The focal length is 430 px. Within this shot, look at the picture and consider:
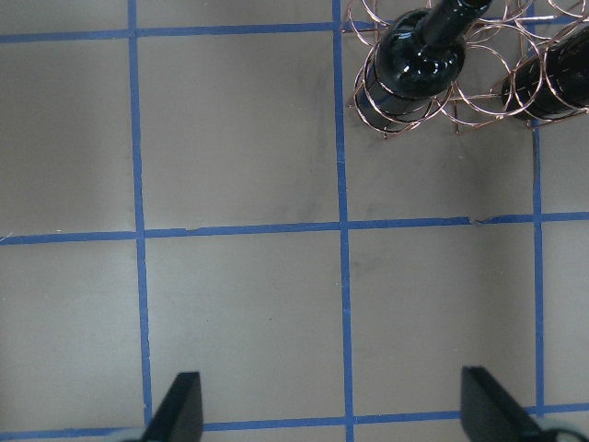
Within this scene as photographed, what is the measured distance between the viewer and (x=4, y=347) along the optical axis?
51.0 cm

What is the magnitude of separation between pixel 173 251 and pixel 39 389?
235 millimetres

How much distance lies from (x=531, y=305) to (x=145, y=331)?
1.546ft

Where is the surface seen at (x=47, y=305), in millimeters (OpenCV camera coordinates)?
(-303, 105, 509)

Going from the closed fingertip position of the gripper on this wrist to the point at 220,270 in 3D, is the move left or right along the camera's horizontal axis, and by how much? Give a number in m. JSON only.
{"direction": "left", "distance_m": 0.106}

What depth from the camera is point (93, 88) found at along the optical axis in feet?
1.646

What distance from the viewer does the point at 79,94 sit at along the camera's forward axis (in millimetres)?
502

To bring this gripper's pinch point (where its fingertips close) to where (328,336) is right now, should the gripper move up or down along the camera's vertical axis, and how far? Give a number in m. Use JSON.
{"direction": "down", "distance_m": 0.084}

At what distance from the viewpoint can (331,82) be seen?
507 mm

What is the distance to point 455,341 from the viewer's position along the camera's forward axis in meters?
0.521

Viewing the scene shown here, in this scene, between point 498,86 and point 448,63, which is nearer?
point 448,63

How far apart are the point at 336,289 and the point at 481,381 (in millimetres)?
386

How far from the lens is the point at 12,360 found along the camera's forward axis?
0.510 meters

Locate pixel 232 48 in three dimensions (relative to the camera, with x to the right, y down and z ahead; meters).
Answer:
(-0.080, -0.201, 0.504)

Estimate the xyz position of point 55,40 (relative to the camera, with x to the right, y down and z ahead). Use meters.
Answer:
(-0.288, -0.210, 0.499)

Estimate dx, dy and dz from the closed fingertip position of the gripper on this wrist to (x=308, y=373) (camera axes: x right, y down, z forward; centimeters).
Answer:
(0.0, 12.9, 35.9)

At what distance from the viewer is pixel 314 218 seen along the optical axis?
20.17 inches

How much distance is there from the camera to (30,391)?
512 mm

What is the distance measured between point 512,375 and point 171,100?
0.532m

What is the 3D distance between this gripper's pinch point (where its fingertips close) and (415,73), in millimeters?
264

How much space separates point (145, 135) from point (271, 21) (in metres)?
0.202

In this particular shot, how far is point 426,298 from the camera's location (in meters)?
0.519

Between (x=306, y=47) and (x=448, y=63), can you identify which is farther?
(x=306, y=47)

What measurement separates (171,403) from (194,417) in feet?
0.059

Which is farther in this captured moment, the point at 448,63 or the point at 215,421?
the point at 215,421
